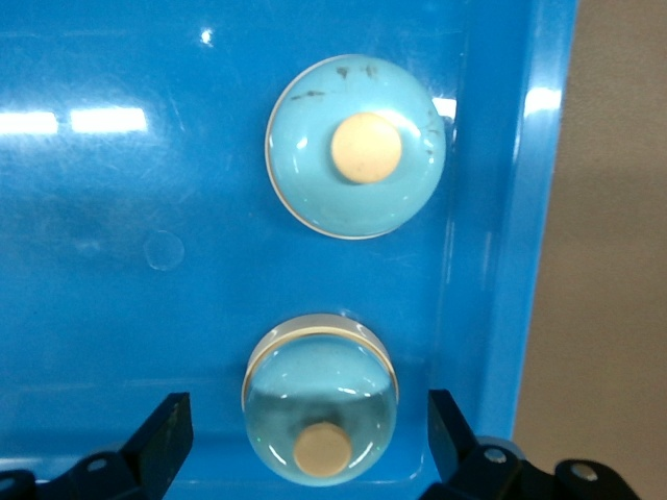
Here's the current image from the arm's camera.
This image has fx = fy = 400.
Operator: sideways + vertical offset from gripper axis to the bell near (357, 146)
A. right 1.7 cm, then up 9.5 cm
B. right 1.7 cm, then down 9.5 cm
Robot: A
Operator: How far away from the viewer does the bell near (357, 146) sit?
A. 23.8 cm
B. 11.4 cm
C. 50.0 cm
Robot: B
